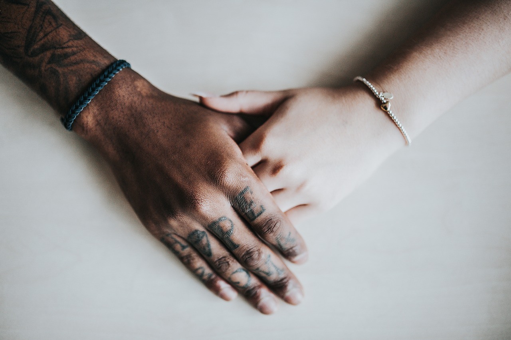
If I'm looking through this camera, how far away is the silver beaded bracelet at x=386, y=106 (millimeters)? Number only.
285
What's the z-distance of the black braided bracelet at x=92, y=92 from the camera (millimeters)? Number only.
274
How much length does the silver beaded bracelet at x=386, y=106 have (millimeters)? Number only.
68
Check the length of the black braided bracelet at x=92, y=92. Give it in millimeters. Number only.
67
